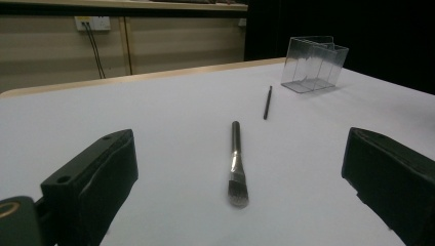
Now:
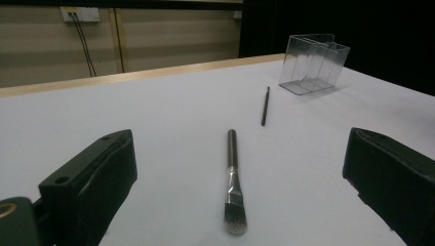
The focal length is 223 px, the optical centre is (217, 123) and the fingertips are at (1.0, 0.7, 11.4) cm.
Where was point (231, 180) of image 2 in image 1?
[234, 162]
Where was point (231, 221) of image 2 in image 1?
[234, 195]
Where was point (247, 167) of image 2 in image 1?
[250, 154]
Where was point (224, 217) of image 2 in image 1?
[227, 193]
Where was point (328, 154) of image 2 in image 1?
[328, 144]
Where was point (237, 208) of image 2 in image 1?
[240, 185]
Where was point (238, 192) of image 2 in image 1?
[241, 172]
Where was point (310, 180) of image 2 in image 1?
[309, 166]
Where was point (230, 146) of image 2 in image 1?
[233, 135]
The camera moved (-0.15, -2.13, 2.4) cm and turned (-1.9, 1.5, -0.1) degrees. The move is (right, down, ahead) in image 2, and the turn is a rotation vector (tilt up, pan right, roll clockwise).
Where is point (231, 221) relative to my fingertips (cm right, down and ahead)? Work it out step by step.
In image 1: (234, 195)
Lens distortion: small
Without the rotation = (234, 195) rotated by (1.9, -1.5, 0.1) degrees = (228, 187)
Parallax in y = 187 - 221 = -34 px
Pixels from centre = 187 - 123 = 64 px
Depth = (focal length * move down - pixels from centre * move ahead) / parallax = (223 * (-2.13) - 64 * 2.4) / (-34) = (-474.99 - 153.6) / (-34) = -628.59 / (-34) = 18.5 cm
Right of the camera = (x - centre x) * depth / focal length = (231 - 217) * 18.5 / 223 = 1.2 cm
Down from the camera = (y - centre y) * depth / focal length = (221 - 123) * 18.5 / 223 = 8.1 cm
Offset = (right, down, depth) - fingertips = (1.2, 8.1, 18.5) - (1.0, 0.7, 11.4) = (0.2, 7.4, 7.1) cm
Between the fingers? no
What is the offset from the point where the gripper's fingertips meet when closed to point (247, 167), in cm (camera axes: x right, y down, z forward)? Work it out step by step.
In image 1: (250, 154)
Lens distortion: small
Without the rotation = (250, 154) rotated by (1.9, -1.5, 0.1) degrees = (244, 146)
Parallax in y = 146 - 167 = -21 px
Pixels from centre = 146 - 123 = 23 px
Depth = (focal length * move down - pixels from centre * move ahead) / parallax = (223 * (-2.13) - 23 * 2.4) / (-21) = (-474.99 - 55.2) / (-21) = -530.19 / (-21) = 25.2 cm
Right of the camera = (x - centre x) * depth / focal length = (247 - 217) * 25.2 / 223 = 3.4 cm
Down from the camera = (y - centre y) * depth / focal length = (167 - 123) * 25.2 / 223 = 5.0 cm
Offset = (right, down, depth) - fingertips = (3.4, 5.0, 25.2) - (1.0, 0.7, 11.4) = (2.4, 4.3, 13.8) cm
Between the fingers? no
